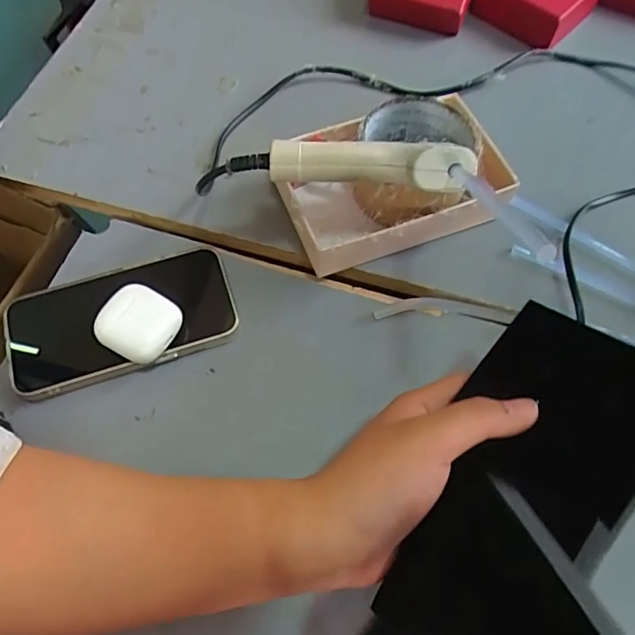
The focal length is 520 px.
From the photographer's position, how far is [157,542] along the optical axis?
23.9 cm

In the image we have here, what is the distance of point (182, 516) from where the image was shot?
24.5 centimetres

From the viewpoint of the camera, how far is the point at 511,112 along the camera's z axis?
0.449 metres

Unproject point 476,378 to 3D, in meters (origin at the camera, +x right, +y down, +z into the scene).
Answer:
(0.077, 0.030, 0.253)

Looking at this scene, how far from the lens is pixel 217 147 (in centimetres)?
41.6

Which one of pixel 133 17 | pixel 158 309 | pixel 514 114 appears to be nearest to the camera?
pixel 158 309

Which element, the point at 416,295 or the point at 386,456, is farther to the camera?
the point at 416,295

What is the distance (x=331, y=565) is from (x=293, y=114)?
0.433 m

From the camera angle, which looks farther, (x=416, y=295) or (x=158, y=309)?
(x=416, y=295)

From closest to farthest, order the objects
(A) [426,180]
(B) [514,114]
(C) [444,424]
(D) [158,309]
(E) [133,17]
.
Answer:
(C) [444,424]
(A) [426,180]
(D) [158,309]
(B) [514,114]
(E) [133,17]

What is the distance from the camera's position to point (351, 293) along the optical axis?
0.374 m

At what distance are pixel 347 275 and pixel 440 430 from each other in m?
0.179

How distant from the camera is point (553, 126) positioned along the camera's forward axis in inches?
17.51

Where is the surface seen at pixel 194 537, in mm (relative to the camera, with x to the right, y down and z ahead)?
(-57, 101, 239)

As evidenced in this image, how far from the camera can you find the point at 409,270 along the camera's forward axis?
0.394m

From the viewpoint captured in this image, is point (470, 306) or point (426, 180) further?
point (470, 306)

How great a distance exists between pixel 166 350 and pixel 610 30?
552mm

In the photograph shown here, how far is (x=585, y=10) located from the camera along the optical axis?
1.603 feet

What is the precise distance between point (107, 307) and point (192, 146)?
16.0 cm

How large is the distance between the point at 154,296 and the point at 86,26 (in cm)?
31.5

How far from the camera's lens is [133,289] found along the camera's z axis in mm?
336

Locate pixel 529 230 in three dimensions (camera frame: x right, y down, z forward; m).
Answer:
(0.154, -0.063, 0.377)

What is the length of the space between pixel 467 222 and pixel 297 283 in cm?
12.9
